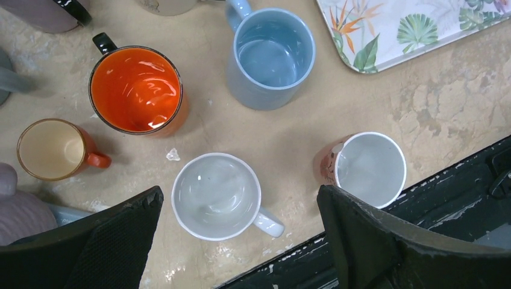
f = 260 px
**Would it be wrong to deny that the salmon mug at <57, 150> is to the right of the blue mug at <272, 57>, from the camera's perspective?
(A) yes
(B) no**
B

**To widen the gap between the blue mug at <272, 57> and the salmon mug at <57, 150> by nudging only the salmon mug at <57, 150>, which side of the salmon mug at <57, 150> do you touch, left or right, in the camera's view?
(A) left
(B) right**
B

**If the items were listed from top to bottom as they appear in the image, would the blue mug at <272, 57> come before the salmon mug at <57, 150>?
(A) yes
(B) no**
A

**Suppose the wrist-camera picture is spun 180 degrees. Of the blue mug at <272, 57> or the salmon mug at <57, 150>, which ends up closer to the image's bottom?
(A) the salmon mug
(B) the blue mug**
B

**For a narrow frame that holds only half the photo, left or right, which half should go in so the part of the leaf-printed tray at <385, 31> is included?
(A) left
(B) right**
B

